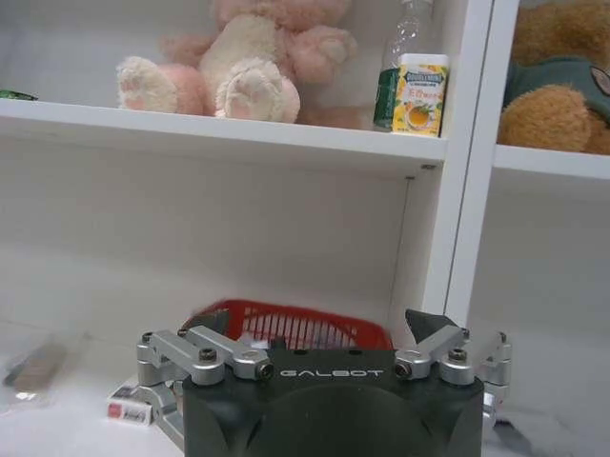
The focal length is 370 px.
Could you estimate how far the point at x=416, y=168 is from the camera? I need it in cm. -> 38.0
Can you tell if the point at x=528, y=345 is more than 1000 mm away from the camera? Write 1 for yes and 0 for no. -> 0
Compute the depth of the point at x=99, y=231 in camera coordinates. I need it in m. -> 0.622
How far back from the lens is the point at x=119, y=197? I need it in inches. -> 24.1
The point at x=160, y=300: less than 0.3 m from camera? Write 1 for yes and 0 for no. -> 0
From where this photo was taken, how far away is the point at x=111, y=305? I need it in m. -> 0.628
